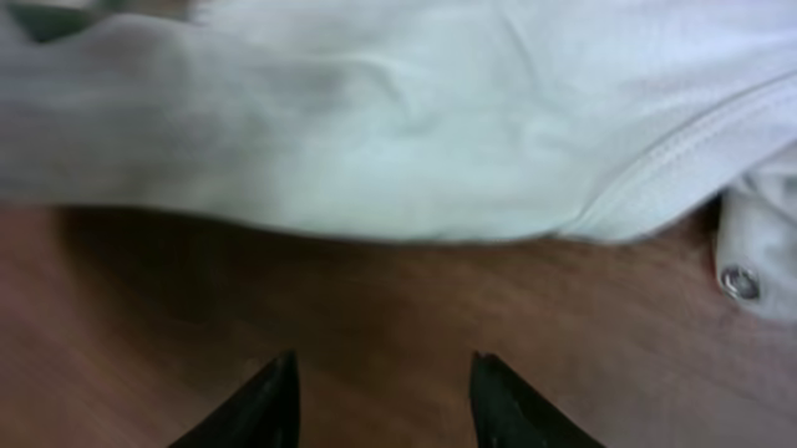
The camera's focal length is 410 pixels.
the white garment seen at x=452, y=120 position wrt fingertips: 0.7 inches to the right, 1.9 inches up, 1.9 inches forward.
